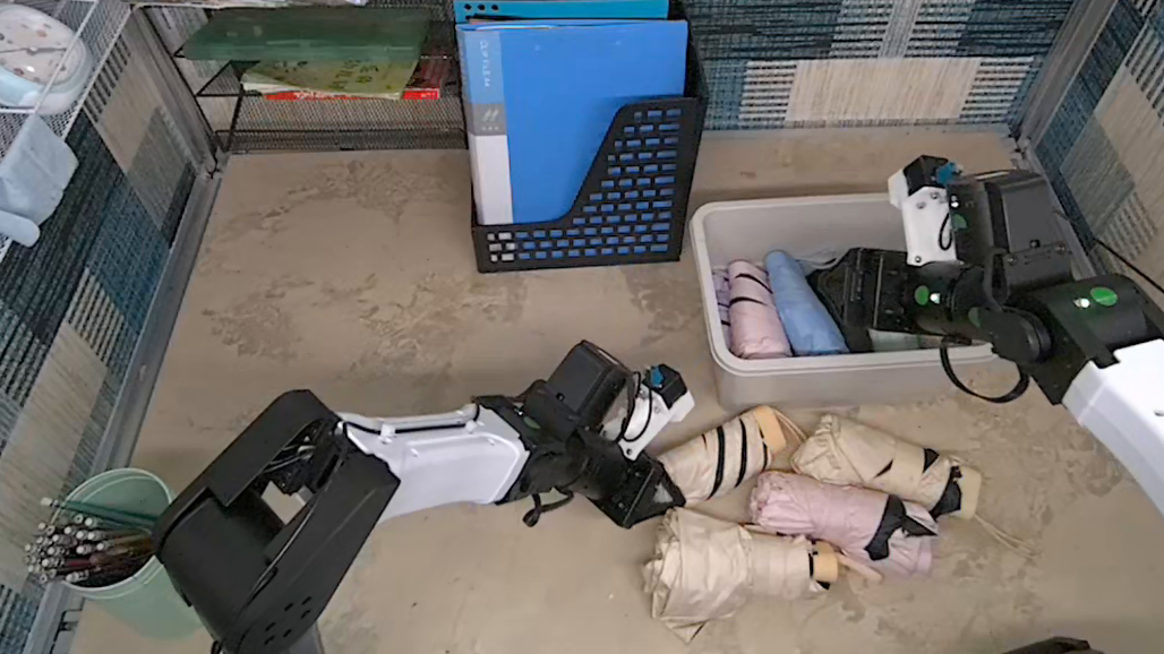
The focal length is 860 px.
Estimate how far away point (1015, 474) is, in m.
0.922
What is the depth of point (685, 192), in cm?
100.0
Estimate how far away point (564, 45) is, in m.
0.912
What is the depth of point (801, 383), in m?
0.920
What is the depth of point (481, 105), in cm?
95.0
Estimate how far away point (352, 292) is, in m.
1.075
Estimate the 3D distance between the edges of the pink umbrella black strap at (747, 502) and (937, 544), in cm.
18.5
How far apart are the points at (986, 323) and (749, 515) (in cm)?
37.6
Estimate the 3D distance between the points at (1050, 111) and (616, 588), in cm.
89.6
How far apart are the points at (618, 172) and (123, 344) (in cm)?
64.6
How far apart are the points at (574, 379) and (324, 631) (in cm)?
36.3
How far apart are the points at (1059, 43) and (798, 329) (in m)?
0.559
